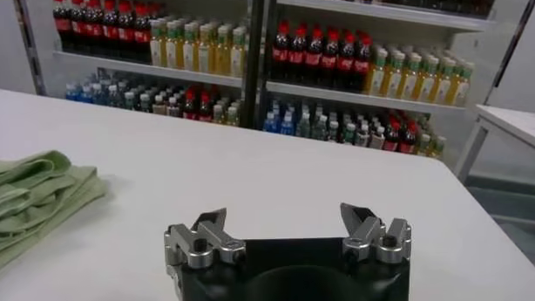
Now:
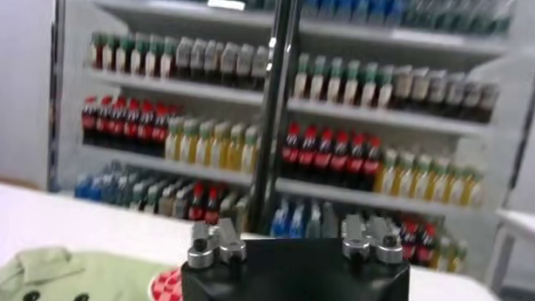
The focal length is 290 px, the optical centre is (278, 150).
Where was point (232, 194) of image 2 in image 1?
[223, 98]
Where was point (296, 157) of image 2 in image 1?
[286, 58]
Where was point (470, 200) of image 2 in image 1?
[455, 98]
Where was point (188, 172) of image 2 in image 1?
[178, 77]
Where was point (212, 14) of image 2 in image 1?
out of view
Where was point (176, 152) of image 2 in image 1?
[163, 56]
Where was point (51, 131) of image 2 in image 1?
[25, 36]
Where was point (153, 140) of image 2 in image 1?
[137, 44]
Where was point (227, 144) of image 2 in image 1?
[215, 46]
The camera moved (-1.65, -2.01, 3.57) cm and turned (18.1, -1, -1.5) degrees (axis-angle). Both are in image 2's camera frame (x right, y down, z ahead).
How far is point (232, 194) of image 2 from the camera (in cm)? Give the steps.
Match in image 1: (223, 98)
Lens distortion: small
Corrected for the turn = (223, 98) rotated by (-18.1, 1, 1.5) degrees = (229, 189)
Disparity in y = 189 - 194 = -5 px, too small to triangulate
Depth by eye ~ 145.9 cm
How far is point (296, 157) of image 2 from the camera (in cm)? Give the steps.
Match in image 1: (286, 58)
Lens distortion: small
Corrected for the turn = (286, 58) rotated by (-18.1, 1, 1.5) degrees = (292, 153)
Disparity in x = 292 - 296 = -4 px, too small to triangulate
Depth by eye ~ 128.5 cm
